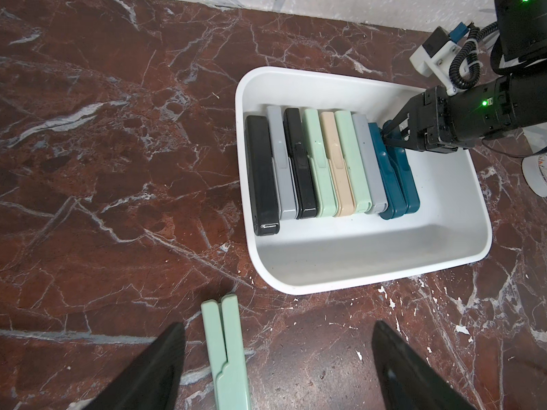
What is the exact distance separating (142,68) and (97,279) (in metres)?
0.253

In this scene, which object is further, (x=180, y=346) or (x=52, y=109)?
(x=52, y=109)

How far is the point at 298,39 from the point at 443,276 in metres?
0.448

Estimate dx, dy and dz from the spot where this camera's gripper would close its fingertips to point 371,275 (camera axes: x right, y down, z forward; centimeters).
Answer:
(10.7, 2.3, 15.8)

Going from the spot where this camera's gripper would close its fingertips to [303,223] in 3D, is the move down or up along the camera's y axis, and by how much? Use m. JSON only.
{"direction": "up", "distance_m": 0.026}

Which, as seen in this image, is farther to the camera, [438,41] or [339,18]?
[339,18]

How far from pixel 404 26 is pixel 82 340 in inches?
30.08

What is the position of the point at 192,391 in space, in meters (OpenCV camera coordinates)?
(-0.084, 0.181, 0.241)

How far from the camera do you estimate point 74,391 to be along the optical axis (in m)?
0.216

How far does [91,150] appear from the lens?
26.9 cm

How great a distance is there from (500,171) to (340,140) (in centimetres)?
41.2

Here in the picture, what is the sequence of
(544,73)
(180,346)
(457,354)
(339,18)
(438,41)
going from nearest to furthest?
(180,346)
(544,73)
(438,41)
(457,354)
(339,18)

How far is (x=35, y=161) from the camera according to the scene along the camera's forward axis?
0.823 feet

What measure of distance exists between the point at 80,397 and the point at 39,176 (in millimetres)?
209

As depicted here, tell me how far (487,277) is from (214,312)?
460 mm

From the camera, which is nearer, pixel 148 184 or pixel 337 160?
pixel 148 184

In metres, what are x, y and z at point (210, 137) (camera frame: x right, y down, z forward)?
(-0.085, -0.085, 0.312)

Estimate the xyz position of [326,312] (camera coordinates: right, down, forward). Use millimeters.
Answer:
(69, 131, 299)

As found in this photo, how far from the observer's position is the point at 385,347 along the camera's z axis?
0.083 metres

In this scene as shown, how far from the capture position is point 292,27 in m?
0.404

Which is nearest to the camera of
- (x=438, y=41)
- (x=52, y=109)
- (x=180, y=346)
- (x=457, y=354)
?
(x=180, y=346)

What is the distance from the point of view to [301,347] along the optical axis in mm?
280

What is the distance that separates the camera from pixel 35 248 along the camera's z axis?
9.18 inches

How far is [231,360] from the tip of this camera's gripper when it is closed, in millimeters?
176

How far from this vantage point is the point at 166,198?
279 mm

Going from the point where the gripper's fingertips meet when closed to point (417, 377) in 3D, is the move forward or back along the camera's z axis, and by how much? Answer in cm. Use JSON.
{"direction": "back", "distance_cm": 3.1}

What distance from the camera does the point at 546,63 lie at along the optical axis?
0.213 m
